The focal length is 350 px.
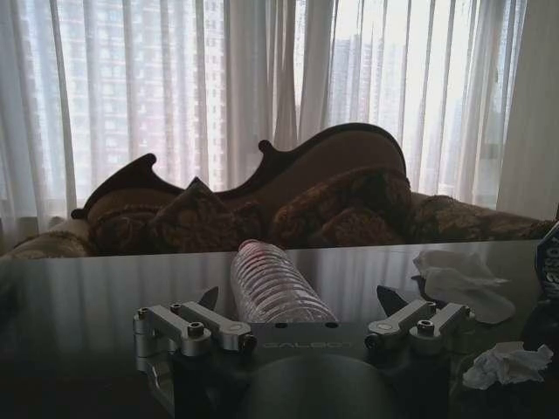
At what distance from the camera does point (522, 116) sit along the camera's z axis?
2.046 m

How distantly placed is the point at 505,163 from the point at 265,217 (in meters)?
1.670

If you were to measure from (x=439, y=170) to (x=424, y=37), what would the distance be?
3.184 feet

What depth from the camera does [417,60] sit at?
2.443m

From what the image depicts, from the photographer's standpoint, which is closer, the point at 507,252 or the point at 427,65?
the point at 507,252

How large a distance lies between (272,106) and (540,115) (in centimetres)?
157.9

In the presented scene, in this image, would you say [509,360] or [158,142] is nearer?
[509,360]

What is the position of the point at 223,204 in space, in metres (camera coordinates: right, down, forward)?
(-0.238, -0.032, 1.430)

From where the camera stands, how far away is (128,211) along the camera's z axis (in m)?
1.392

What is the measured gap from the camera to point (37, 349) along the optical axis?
25.0 cm

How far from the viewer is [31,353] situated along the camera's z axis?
245 mm

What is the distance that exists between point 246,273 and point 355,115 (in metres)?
2.329

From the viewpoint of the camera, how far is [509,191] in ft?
7.069

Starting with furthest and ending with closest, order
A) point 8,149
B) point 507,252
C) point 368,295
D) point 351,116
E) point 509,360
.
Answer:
point 351,116, point 8,149, point 507,252, point 368,295, point 509,360

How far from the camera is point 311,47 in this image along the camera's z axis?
2.268 metres

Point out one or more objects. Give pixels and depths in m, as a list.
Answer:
- scrap [507, 362]: 0.239 m
- bottle [279, 288]: 0.246 m
- wad [463, 284]: 0.361 m

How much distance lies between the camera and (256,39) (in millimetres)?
2164

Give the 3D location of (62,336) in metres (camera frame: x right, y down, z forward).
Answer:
(-0.171, 0.098, 0.267)
